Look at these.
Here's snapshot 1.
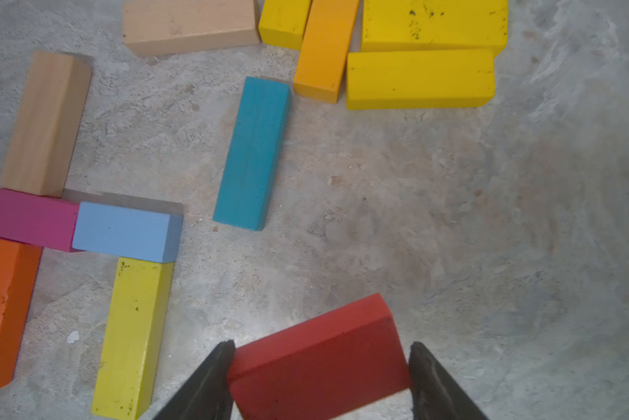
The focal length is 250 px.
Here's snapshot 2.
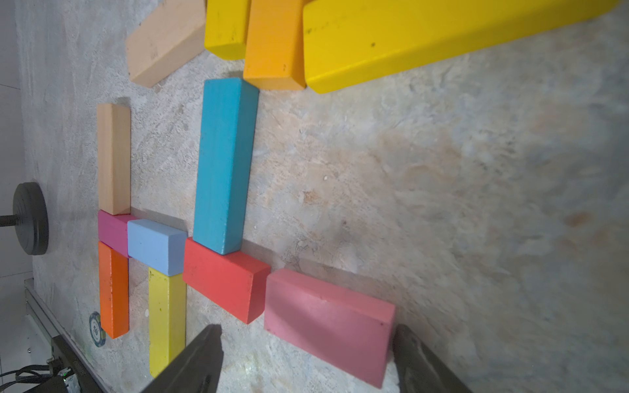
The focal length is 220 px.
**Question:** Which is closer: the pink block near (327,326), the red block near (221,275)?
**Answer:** The pink block is closest.

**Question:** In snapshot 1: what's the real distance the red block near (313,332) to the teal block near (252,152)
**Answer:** It comes to 4.3 in.

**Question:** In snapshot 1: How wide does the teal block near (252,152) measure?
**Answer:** I'd say 1.2 in.

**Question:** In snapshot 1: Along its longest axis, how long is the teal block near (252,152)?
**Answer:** It's about 3.5 in long.

